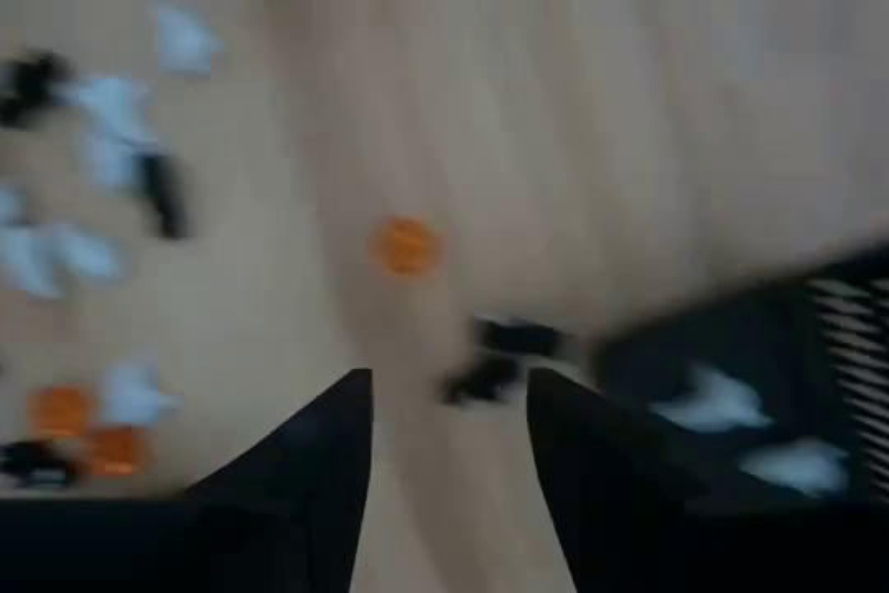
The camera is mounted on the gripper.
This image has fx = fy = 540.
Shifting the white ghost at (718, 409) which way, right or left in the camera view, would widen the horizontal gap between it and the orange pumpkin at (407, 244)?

right

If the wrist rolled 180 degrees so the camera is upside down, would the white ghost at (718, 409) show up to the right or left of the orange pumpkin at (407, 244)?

left

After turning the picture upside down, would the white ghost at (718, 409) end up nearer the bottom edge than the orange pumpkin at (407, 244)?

no

